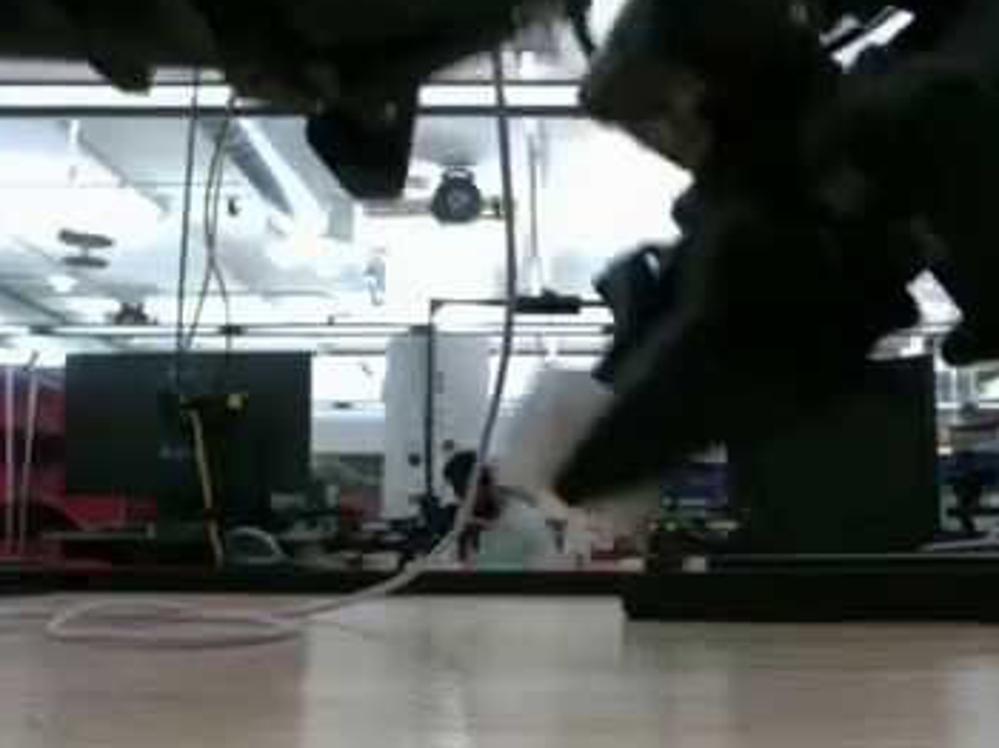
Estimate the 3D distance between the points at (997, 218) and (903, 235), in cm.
2.3
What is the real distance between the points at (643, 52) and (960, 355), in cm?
11.1
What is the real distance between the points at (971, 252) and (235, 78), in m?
0.212
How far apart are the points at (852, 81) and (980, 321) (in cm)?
8.0
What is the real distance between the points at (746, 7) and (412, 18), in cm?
8.9
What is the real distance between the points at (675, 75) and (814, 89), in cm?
3.6
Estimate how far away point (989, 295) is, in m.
0.178
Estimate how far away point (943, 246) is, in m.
0.178
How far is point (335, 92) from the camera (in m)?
0.289
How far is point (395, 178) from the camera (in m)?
0.334
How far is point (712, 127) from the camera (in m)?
0.254
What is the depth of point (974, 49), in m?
0.252
